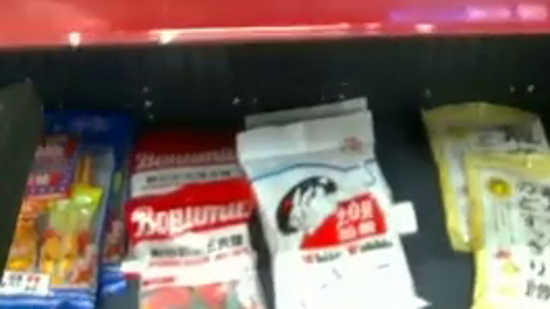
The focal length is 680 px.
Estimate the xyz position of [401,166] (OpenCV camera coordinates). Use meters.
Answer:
(0.136, 0.014, 0.749)

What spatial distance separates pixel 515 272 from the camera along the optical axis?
636 millimetres

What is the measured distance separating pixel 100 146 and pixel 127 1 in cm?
43.9

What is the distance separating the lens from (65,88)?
0.73 metres

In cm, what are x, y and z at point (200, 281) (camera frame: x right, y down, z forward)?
(-6.8, 11.4, 61.6)

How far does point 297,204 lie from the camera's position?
0.65m

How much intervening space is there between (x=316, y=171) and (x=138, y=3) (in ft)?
1.30

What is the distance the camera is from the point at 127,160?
72.4 centimetres

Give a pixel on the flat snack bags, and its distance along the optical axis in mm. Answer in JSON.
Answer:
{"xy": [308, 241], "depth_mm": 632}

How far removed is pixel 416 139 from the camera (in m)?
0.78

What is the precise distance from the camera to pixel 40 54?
70.1 cm

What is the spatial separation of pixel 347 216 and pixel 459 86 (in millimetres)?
232

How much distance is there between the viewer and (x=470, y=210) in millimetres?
687

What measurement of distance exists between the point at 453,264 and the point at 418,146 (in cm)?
15.6

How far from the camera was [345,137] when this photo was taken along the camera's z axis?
2.272 feet
